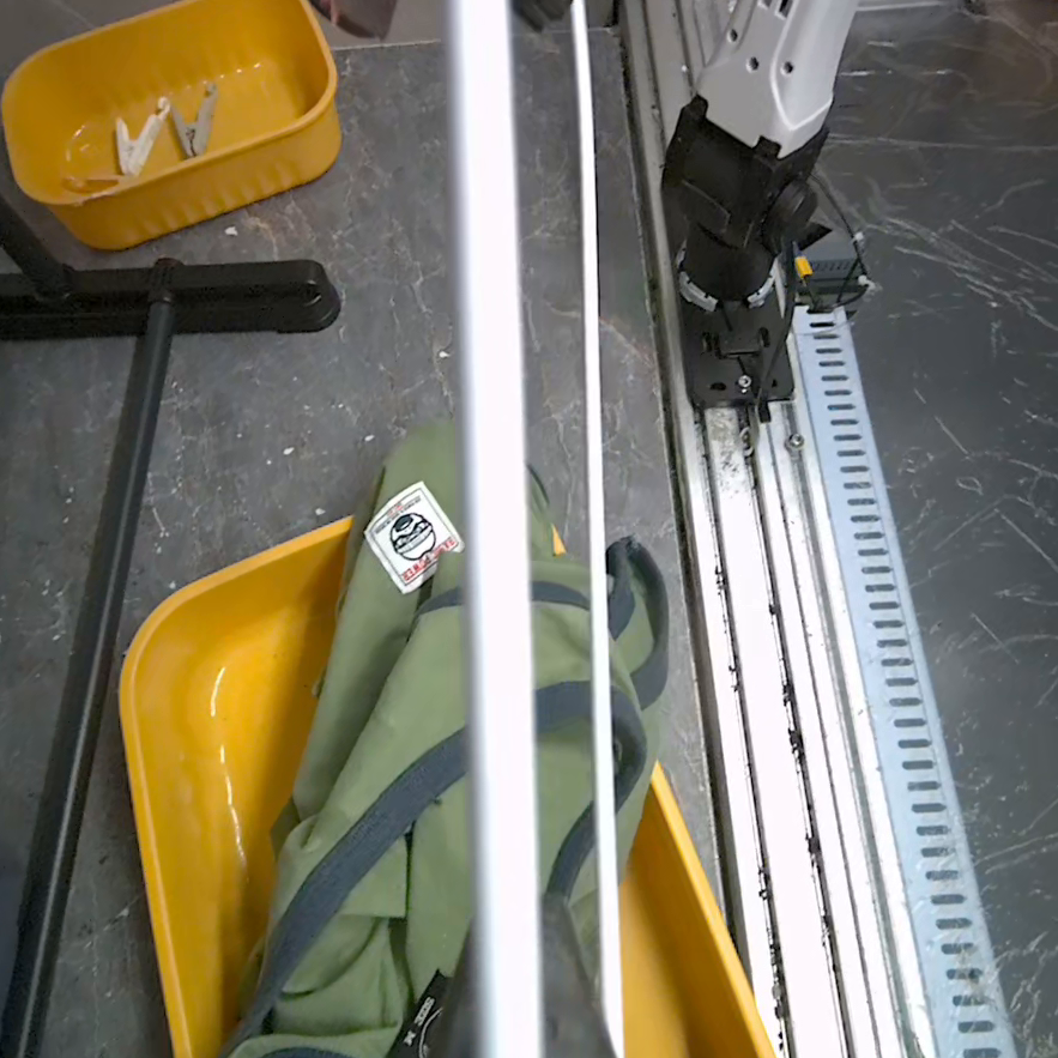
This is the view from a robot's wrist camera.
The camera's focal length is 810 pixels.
(1) Would the yellow bin at pixel (239, 40) need to be nudged right or left to be horizontally centred in the image?
Solution: right
(2) Is the width of the yellow bin at pixel (239, 40) smaller than 30 cm? Answer yes or no.
Solution: Yes
